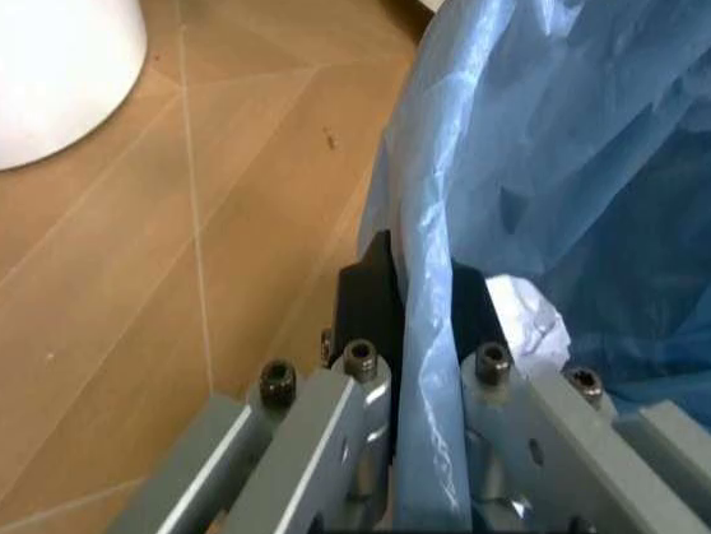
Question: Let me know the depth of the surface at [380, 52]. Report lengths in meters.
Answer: About 0.679 m.

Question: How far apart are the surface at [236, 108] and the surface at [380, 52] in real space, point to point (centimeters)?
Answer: About 24.7 cm.

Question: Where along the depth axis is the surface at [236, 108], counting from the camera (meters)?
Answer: About 0.600 m.

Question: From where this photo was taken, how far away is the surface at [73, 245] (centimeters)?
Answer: About 49.1 cm.

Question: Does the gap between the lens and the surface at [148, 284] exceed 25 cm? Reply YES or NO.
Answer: YES.

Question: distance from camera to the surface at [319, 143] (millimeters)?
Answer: About 586 mm.

